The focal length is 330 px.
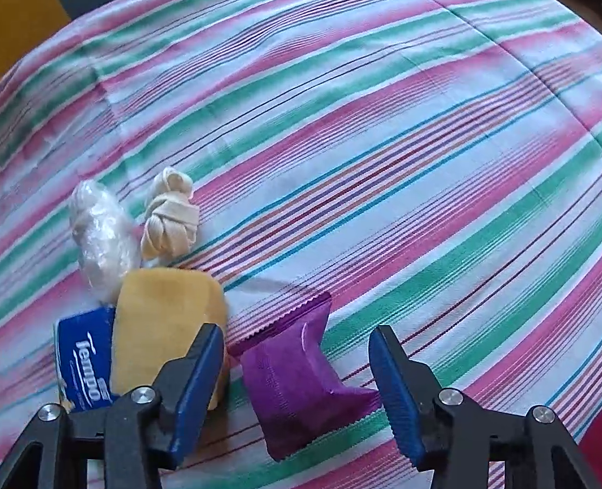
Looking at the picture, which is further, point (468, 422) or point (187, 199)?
point (187, 199)

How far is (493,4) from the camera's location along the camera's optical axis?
0.248 metres

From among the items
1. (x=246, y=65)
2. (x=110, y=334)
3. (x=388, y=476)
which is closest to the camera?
(x=388, y=476)

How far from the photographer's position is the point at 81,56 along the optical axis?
0.255 metres

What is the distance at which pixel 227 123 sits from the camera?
22.3cm

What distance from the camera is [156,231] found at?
0.172 m

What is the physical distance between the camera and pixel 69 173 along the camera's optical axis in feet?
0.774

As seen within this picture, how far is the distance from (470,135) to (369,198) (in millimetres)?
87

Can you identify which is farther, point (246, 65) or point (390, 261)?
point (246, 65)

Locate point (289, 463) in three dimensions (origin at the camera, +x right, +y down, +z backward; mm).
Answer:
(-5, 108, -139)

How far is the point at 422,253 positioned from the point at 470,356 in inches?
2.37

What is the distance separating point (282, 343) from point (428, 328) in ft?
0.246

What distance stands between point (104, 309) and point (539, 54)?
1.308 feet

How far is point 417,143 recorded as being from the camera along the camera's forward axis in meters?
0.196

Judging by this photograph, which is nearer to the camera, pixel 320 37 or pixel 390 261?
pixel 390 261

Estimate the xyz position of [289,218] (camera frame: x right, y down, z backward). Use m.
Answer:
(-0.006, -0.015, -0.190)

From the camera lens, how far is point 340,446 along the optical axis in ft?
0.457

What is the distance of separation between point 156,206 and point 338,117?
0.130m

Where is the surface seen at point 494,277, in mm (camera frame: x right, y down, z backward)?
(104, 18, -157)

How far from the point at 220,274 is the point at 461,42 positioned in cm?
27.2

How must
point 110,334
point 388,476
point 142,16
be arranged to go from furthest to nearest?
point 142,16
point 110,334
point 388,476

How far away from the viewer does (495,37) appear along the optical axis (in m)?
0.226

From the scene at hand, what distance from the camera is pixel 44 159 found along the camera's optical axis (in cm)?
24.8
